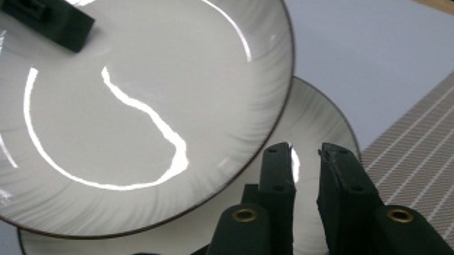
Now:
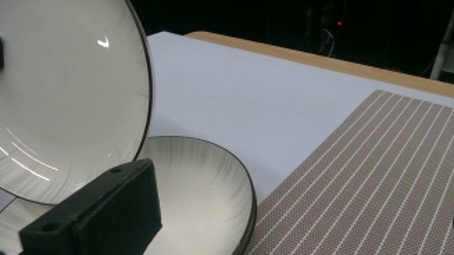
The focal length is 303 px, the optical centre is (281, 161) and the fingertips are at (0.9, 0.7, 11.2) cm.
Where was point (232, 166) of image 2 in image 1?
[337, 123]
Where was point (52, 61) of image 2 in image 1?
out of view
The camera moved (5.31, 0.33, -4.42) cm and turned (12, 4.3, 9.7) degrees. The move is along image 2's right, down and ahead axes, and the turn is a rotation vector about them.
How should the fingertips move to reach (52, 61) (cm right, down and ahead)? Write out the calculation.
In image 1: out of view, so can't triangulate
Estimated depth ≈ 21.8 cm
Right of the camera ≈ -16.7 cm
Down from the camera ≈ -7.3 cm
From the fingertips = (right, down, depth) - fingertips = (-16.7, -7.3, 21.8) - (0.9, 0.7, 11.2) = (-17.6, -8.0, 10.6) cm
Between the fingers? no
